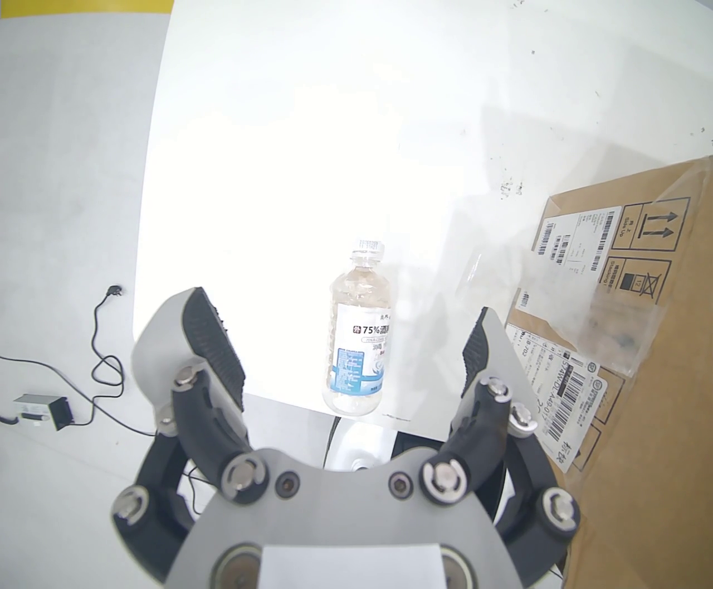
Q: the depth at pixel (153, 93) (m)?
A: Around 0.863 meters.
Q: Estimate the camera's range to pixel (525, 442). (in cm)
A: The camera is 8.1 centimeters from pixel (525, 442).
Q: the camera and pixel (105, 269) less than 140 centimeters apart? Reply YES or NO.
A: YES
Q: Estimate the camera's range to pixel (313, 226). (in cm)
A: Depth: 30.4 centimeters.
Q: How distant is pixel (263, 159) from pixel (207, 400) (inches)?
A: About 11.3 inches, straight-line.
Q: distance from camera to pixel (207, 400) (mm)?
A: About 83 millimeters.
